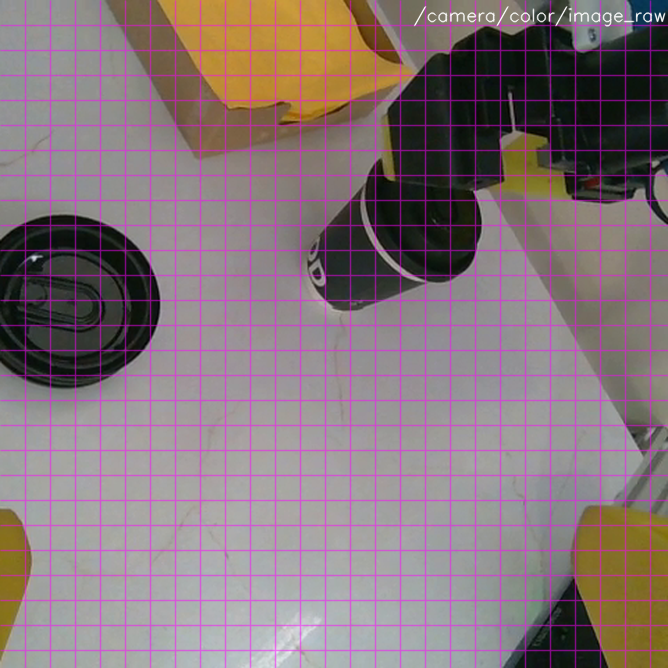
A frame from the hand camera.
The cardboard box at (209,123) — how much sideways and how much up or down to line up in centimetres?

The lateral and vertical move bringing the gripper in line with the cardboard box at (209,123) is 6.1 cm to the left and 3.9 cm up.

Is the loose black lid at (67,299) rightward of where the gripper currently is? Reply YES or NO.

NO

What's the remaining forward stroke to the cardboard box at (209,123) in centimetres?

Projected onto the approach axis, the distance from the fingertips to the cardboard box at (209,123) comes to 33.9 cm.

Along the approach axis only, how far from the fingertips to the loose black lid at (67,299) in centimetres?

The gripper's remaining advance to be level with the loose black lid at (67,299) is 20.8 cm.

